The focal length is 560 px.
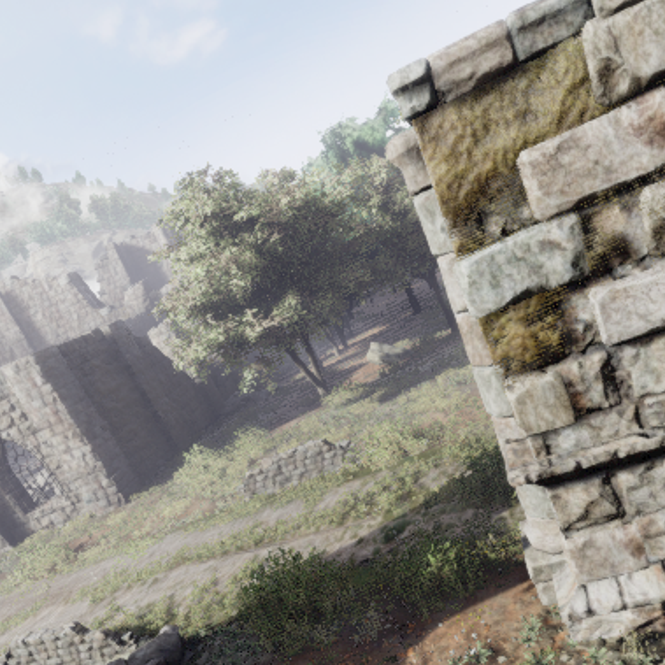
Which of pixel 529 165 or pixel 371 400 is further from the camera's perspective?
pixel 371 400

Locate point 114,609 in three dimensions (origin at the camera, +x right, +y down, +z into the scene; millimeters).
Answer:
(-4576, 5867, 11459)

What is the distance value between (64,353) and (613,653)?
64.7ft

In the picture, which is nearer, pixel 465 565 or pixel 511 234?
pixel 511 234

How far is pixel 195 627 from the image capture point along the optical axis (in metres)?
9.51

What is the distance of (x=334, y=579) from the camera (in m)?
8.55

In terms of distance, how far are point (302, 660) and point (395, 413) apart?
9808 mm

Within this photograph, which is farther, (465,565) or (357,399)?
(357,399)

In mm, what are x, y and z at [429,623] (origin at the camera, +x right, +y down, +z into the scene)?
(1268, 3832, 6856)

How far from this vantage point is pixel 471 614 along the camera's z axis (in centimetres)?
662

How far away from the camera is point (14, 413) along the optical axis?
19.6 m

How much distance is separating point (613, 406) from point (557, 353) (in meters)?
0.77

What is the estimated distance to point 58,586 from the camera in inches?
577

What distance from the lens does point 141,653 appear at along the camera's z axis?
873 centimetres

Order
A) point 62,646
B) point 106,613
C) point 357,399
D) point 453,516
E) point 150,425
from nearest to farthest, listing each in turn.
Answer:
point 453,516, point 62,646, point 106,613, point 357,399, point 150,425

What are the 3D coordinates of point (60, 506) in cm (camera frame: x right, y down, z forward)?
(-971, 632, 2016)

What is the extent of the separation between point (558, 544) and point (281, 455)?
28.9 ft

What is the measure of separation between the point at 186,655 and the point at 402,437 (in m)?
6.52

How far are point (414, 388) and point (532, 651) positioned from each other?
1238cm

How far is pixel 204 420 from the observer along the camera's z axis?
28.2m

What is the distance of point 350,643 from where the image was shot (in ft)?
23.8

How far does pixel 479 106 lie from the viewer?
15.8ft

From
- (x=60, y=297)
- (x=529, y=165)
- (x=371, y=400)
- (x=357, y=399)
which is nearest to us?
(x=529, y=165)
